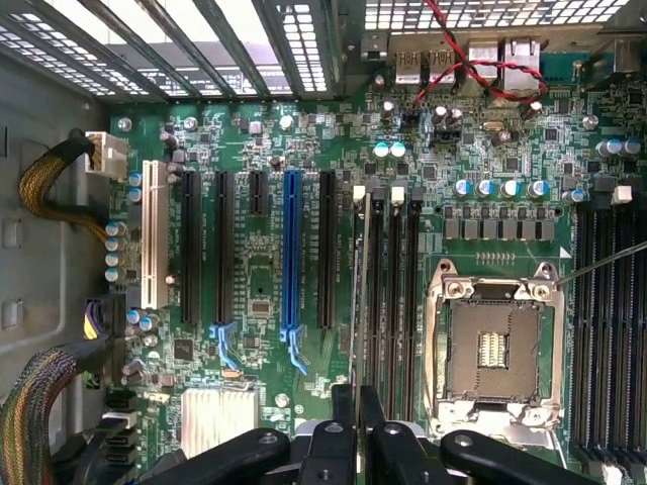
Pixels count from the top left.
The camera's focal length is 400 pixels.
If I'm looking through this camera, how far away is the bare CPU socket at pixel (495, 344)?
22.6 cm
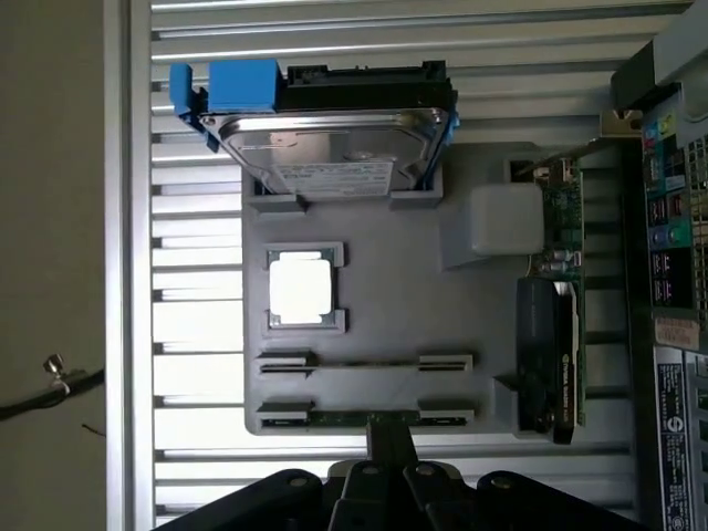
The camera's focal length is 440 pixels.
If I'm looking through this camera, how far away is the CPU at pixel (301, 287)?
30.1 cm
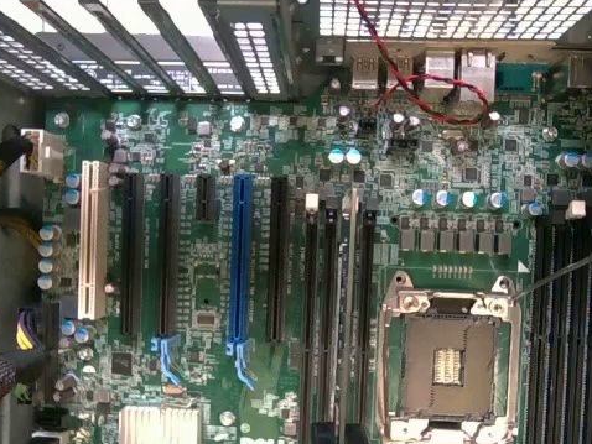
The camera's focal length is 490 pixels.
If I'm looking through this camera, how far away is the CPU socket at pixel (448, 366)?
26.3 cm
